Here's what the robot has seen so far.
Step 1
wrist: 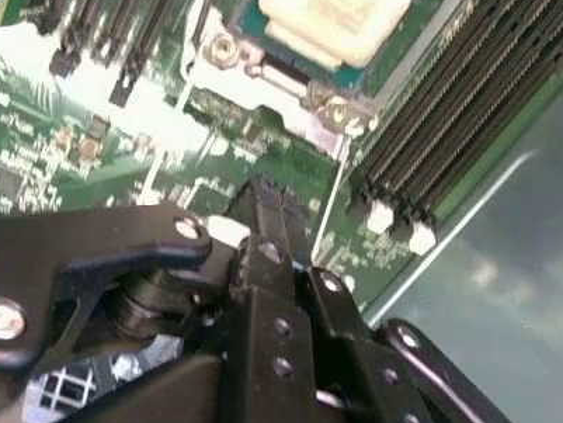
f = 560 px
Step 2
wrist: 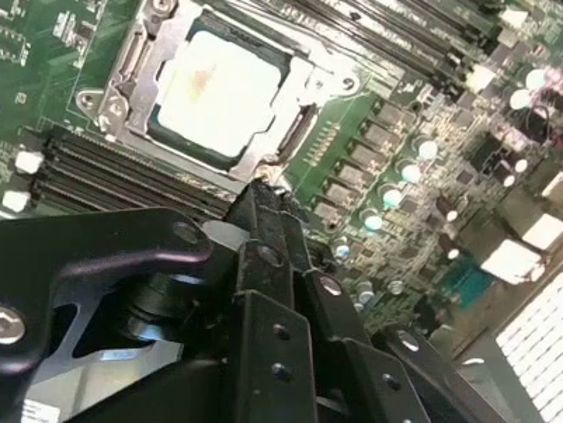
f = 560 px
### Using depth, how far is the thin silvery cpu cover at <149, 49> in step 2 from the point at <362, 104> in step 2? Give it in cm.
My estimate is 9.2 cm.

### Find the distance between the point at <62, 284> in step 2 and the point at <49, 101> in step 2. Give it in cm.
17.2 cm or so.

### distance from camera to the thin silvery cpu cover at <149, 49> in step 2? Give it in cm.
It's 21.8 cm away.

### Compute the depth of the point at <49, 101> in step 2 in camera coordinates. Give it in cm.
It's roughly 22.9 cm from the lens.

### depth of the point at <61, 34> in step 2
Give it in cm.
Looks like 21.7 cm.

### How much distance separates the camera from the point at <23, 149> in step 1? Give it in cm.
Maybe 20.2 cm.

